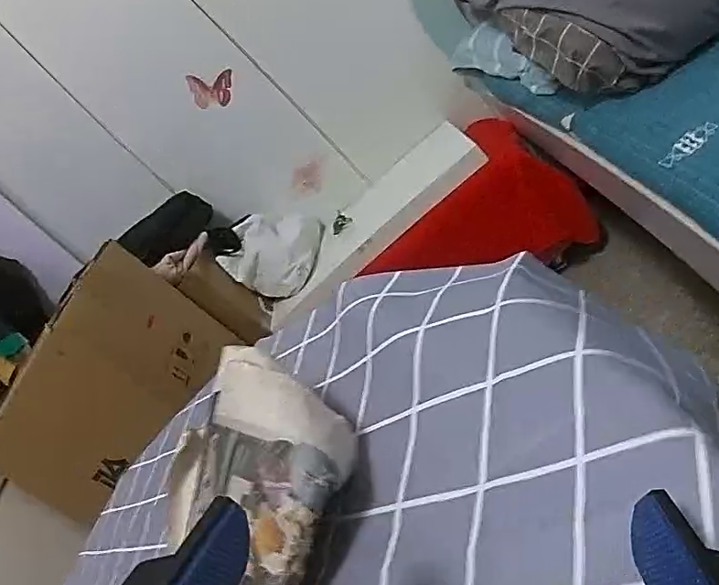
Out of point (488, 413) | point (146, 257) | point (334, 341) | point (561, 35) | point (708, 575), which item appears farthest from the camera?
point (146, 257)

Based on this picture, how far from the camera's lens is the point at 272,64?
4.372ft

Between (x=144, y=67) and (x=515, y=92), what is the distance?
910 mm

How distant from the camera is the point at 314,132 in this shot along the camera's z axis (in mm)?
1426

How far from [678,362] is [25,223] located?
1630 mm

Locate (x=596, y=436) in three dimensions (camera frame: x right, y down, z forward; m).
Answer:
(0.062, 0.037, 0.135)

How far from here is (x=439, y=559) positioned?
0.484 feet

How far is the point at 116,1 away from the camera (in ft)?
3.953

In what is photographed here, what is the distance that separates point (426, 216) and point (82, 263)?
0.991m

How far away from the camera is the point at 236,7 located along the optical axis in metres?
1.255

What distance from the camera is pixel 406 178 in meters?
1.330

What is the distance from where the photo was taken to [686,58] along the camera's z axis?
720 millimetres

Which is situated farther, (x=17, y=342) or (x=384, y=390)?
(x=17, y=342)

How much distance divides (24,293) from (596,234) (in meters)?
1.399

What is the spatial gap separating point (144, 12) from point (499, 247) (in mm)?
1055

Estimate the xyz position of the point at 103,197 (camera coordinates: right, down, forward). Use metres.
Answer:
(-0.711, -0.272, 1.436)

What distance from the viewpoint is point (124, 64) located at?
1287 mm

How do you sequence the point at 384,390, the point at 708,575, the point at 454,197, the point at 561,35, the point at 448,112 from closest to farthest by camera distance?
1. the point at 708,575
2. the point at 384,390
3. the point at 561,35
4. the point at 454,197
5. the point at 448,112

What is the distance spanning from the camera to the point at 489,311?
21.0 cm

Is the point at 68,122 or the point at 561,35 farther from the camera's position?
the point at 68,122

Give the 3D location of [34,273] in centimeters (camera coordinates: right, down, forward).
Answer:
(-93.3, -7.6, 142.1)

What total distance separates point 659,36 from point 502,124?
632 mm
